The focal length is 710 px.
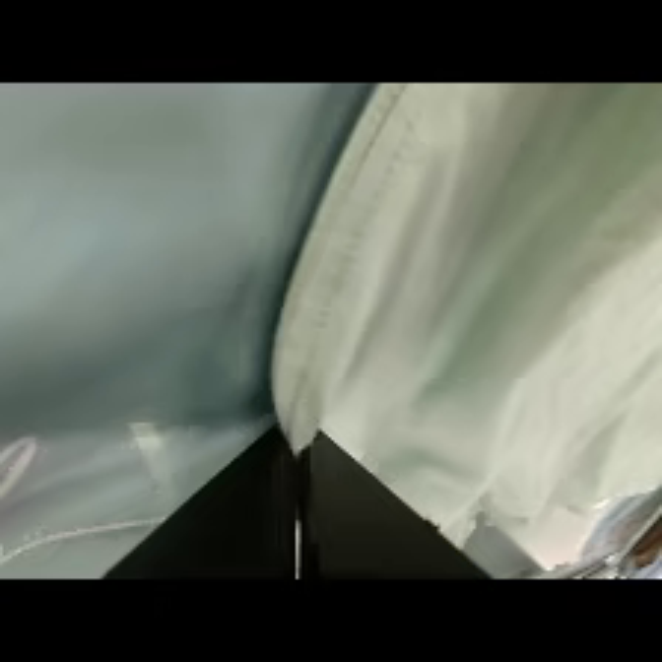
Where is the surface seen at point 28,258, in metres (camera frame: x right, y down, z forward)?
(-0.043, -0.013, 0.108)

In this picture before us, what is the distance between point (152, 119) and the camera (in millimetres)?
106

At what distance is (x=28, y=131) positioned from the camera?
9.7cm

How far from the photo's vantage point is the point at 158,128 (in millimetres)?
107

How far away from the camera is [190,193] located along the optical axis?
0.384ft

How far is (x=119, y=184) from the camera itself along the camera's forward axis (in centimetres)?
10.9

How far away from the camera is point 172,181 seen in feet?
0.373

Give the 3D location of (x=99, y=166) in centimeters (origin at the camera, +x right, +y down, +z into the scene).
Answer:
(-3.1, -2.6, 10.6)

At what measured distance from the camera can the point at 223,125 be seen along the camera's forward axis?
4.45 inches

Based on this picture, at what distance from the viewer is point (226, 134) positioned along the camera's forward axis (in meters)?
0.114

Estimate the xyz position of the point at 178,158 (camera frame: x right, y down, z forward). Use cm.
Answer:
(-2.0, -2.9, 11.2)

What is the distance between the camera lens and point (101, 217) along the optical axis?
0.111 metres
